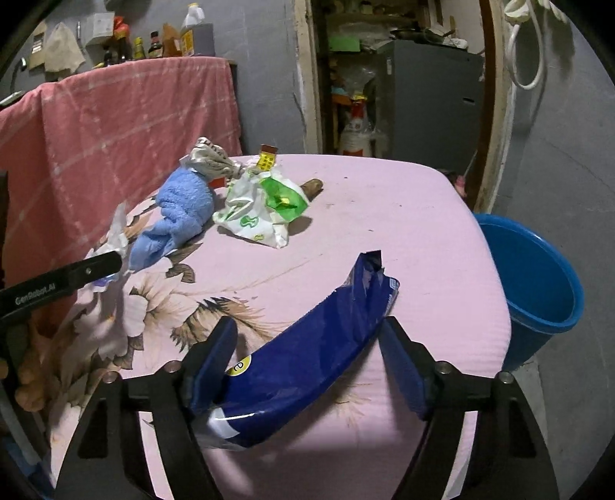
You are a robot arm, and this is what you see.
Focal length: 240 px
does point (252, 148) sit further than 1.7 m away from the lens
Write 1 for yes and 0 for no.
0
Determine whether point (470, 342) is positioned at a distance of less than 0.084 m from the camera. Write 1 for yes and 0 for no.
0
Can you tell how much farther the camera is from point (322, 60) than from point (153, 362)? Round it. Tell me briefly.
Point (322, 60) sits 0.97 m further back.
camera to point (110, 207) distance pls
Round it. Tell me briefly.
Looks like 0.26 m.
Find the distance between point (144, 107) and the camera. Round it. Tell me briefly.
Roughly 0.29 m.
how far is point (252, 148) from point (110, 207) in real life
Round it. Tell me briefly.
About 0.62 m apart.
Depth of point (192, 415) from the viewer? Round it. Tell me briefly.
It's about 0.06 m away.
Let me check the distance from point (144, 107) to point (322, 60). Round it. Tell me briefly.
About 1.32 m.
